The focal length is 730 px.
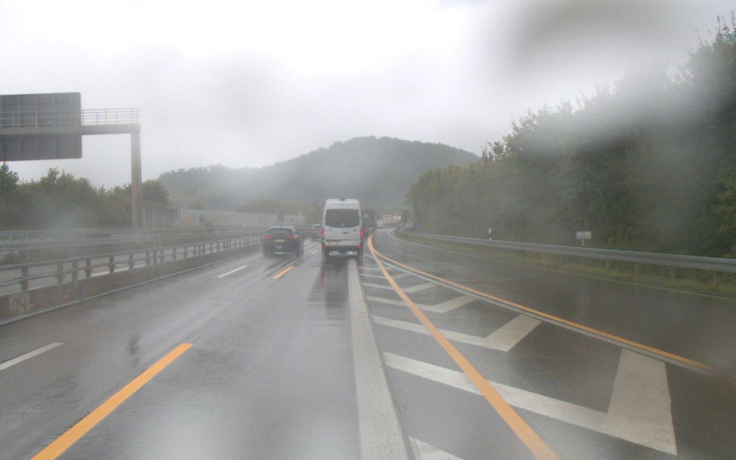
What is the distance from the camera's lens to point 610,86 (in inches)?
1268

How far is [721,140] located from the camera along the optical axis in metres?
24.4

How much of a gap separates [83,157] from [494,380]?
47.0 meters

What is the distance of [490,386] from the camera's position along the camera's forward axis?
705cm

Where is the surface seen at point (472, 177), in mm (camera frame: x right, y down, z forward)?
(8521, -4043, 59699)

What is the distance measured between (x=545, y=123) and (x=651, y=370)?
32964mm

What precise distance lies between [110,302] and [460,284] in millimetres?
9100

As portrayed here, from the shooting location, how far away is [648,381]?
7354mm

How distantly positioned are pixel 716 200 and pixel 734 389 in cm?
1886

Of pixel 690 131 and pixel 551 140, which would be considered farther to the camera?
pixel 551 140

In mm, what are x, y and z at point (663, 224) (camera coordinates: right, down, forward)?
(10723, -195, 26746)

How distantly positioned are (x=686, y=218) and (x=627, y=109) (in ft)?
23.2

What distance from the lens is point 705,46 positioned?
2398 centimetres

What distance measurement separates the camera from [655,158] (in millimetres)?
28364

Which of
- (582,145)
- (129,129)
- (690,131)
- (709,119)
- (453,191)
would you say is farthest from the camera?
(453,191)

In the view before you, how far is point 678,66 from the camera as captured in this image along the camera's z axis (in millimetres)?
23645

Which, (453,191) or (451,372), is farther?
(453,191)

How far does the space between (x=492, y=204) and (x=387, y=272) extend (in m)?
28.1

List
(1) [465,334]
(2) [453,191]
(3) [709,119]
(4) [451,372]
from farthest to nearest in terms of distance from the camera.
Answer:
(2) [453,191] → (3) [709,119] → (1) [465,334] → (4) [451,372]

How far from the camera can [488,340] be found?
9.89 meters

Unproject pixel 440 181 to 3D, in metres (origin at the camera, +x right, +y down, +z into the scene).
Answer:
(7.46, -4.82, 75.70)

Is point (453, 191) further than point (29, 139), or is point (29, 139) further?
point (453, 191)

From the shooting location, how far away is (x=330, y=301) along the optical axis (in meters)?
33.1
